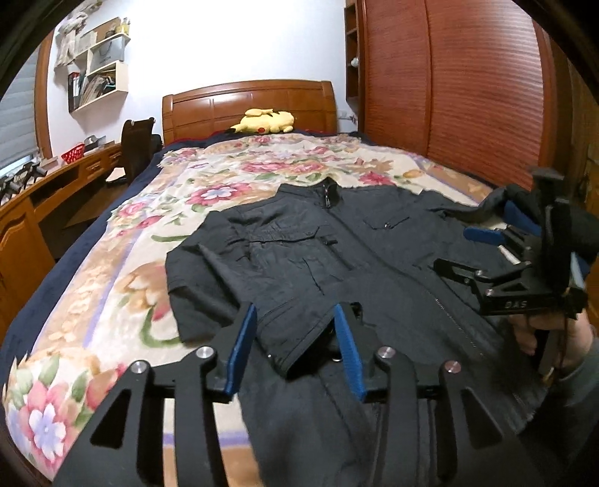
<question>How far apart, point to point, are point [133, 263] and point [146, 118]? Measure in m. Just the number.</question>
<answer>1.764</answer>
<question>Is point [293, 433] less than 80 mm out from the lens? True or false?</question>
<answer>False</answer>
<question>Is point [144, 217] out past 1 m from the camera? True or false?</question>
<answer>False</answer>
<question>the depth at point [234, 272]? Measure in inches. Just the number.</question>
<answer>11.3</answer>
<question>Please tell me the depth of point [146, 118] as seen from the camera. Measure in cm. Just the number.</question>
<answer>137.4</answer>
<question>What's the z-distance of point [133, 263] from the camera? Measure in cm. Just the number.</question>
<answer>37.4</answer>
